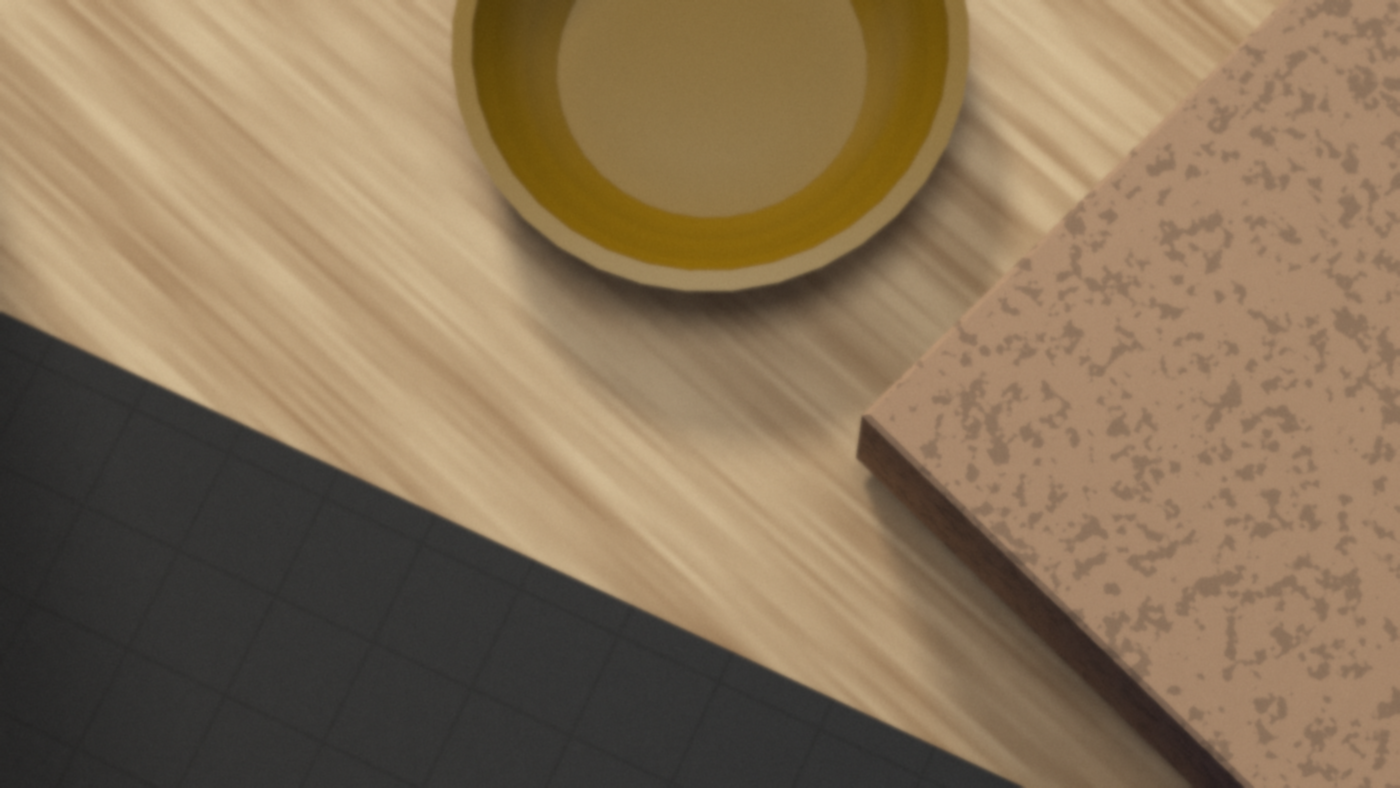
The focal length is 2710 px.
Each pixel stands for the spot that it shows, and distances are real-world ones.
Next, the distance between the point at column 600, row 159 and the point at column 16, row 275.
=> 0.091m.
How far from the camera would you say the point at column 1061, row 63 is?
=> 0.415m.
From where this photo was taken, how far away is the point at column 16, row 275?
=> 0.412m.
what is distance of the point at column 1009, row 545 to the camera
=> 0.365m.
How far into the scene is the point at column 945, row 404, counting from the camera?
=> 0.370m.
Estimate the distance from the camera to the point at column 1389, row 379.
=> 0.369m.
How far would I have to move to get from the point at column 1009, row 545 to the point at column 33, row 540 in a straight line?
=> 0.145m.
